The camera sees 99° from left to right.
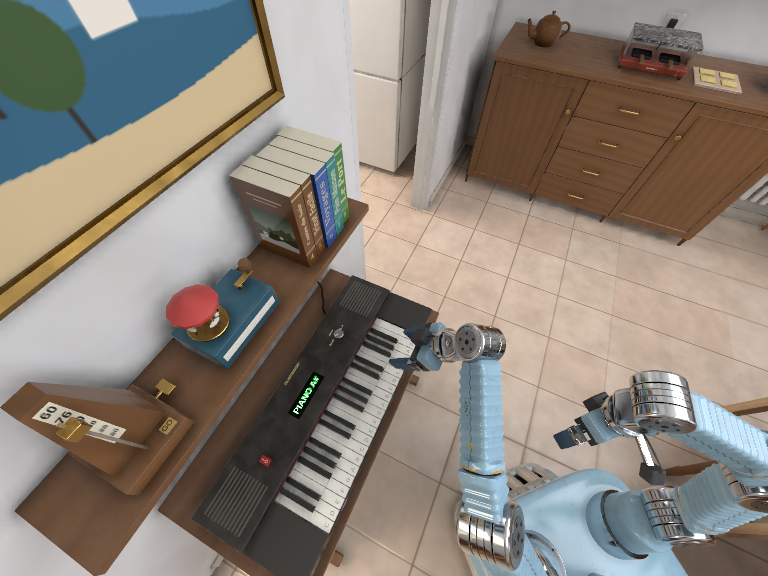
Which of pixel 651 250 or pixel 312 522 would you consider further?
pixel 651 250

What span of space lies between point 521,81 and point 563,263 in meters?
1.085

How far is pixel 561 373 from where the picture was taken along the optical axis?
5.514ft

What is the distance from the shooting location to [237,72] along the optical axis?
52.5 cm

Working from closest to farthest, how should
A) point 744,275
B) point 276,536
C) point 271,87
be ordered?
point 271,87 → point 276,536 → point 744,275

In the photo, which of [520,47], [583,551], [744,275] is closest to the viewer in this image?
[583,551]

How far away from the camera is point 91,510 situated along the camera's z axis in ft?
1.565

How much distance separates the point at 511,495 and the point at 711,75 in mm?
2178

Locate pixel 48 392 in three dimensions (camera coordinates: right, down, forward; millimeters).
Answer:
(-386, 120, 379)

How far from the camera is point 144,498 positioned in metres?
0.486

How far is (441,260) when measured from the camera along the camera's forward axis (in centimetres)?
208.2

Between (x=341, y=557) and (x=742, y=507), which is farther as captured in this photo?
(x=341, y=557)

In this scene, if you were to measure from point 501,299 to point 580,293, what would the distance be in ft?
1.577

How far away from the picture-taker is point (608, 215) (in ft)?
7.154

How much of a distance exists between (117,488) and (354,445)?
0.458 metres

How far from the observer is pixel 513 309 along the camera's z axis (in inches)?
74.32

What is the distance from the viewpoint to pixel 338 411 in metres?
0.846

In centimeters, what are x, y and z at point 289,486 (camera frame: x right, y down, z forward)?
(-21.6, 45.4, 75.4)

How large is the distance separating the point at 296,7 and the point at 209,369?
68.5cm

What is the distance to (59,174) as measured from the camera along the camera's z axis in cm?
36.7

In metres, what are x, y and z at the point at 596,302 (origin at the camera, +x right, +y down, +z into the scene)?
(1.238, 0.084, 1.920)

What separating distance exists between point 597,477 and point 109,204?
1363 millimetres
